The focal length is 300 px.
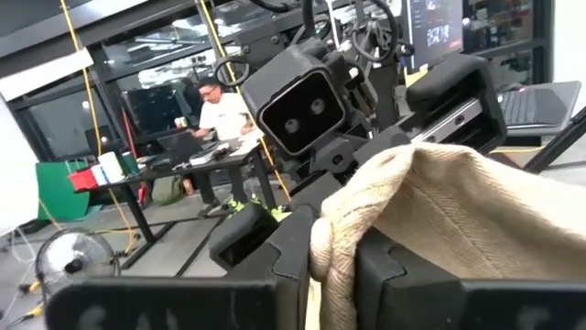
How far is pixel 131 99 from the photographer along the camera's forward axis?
360.3 cm

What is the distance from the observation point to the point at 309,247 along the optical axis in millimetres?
81

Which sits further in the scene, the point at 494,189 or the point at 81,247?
the point at 81,247

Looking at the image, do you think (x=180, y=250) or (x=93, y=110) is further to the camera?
(x=93, y=110)

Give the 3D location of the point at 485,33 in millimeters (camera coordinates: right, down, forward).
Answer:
(1968, -1390, 3042)

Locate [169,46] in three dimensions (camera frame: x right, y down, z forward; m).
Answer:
(-1.461, -1.407, 3.417)

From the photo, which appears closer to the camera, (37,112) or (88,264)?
(88,264)

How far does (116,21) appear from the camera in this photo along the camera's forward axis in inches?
122.10

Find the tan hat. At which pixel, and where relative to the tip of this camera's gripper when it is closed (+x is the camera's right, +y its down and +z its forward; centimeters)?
[332, 246], offset (0.0, 0.2, -2.9)

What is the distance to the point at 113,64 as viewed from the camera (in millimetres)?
3471

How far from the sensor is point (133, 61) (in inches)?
136.50

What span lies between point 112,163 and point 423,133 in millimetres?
2719

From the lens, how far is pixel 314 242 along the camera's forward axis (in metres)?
0.08

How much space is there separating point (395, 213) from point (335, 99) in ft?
0.28

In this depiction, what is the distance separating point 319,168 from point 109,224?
13.948ft

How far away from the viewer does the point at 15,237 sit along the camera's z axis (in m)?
3.69

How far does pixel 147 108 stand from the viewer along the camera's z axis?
364.3cm

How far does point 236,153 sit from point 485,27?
2.86m
